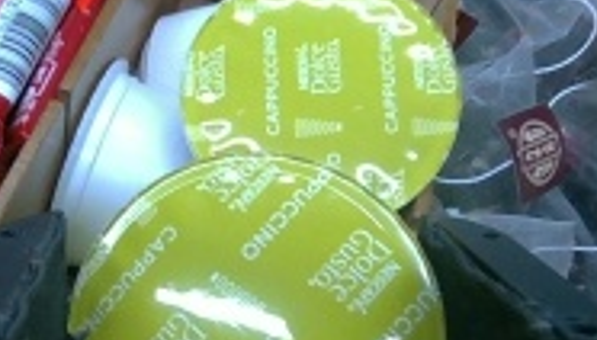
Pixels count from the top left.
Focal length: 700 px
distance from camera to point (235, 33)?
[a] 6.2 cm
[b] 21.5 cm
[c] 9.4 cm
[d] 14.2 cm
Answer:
[d]
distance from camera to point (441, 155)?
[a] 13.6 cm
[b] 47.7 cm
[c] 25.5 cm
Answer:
[a]
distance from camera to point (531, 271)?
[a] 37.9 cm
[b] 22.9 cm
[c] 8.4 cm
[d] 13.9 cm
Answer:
[c]
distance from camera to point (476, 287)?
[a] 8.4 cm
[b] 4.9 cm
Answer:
[a]
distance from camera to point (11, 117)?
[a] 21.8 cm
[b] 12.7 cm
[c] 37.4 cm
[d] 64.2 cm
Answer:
[b]
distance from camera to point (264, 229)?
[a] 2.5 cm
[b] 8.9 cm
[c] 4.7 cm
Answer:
[b]
